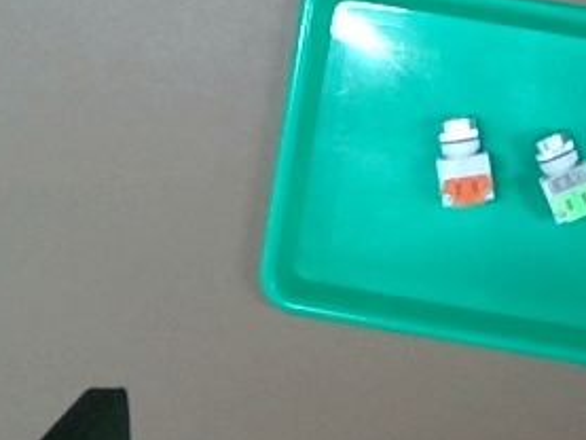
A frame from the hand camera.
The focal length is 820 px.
(1) how far away is the spot at pixel 443,32 from the camera in this shot
Give it in cm. Tell me briefly.
Solution: In camera coordinates, the spot at pixel 443,32 has a depth of 58.1 centimeters.
(2) What's the range from the camera to the spot at pixel 392,339 (cm)? Tell me briefly.
Solution: From where the picture was taken, the spot at pixel 392,339 is about 62.8 centimeters away.
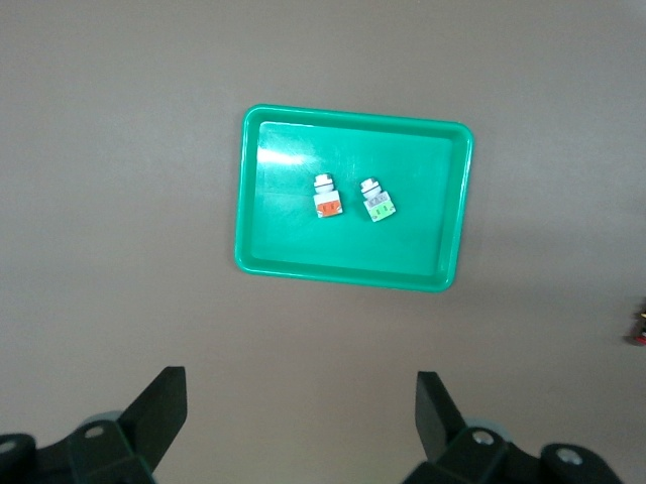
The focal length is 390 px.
(3) how far away is the spot at pixel 584,157 from the camera in this shot
Give it in cm. Tell me briefly.
Solution: In camera coordinates, the spot at pixel 584,157 has a depth of 58.6 centimeters.
(4) What's the range from the camera to the spot at pixel 380,98 (cm)? Tell me briefly.
Solution: From where the picture was taken, the spot at pixel 380,98 is about 58.1 centimeters away.
